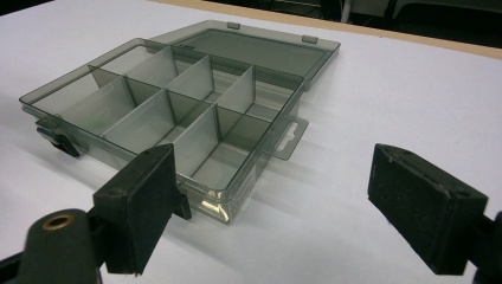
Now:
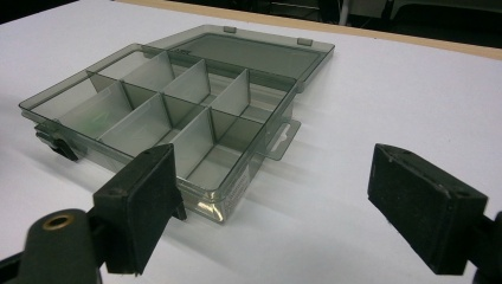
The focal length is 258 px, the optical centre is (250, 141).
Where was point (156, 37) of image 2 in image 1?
[159, 32]
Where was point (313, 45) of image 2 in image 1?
[318, 43]
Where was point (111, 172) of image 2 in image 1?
[114, 169]
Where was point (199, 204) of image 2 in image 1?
[204, 203]
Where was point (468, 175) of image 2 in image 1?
[476, 177]
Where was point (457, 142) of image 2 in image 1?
[465, 144]
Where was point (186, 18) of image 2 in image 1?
[189, 13]
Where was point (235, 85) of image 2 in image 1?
[240, 82]
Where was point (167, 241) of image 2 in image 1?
[172, 241]
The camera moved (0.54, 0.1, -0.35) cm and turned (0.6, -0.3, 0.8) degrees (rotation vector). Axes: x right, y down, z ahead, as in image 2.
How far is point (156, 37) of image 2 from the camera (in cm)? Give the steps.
Match in image 1: (159, 32)
Lens distortion: small
Corrected for the turn = (159, 32) rotated by (-0.6, 0.3, -0.8) degrees = (159, 37)
Parallax in x = 159 - 156 = 3 px, too small to triangulate
Depth ~ 40.1 cm
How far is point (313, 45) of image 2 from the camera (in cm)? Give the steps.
Match in image 1: (318, 43)
Lens distortion: small
Corrected for the turn = (318, 43) rotated by (-0.6, 0.3, -0.8) degrees = (318, 45)
Parallax in x = 318 - 313 = 5 px, too small to triangulate
Depth ~ 33.6 cm
